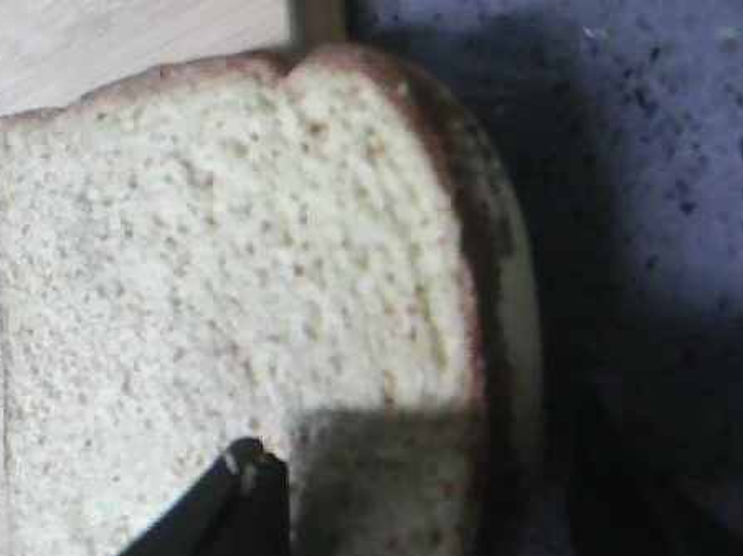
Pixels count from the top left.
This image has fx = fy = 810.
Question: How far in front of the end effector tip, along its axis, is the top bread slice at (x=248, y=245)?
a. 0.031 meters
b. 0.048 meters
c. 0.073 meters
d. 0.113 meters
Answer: a

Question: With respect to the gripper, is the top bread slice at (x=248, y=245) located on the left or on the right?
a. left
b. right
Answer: a

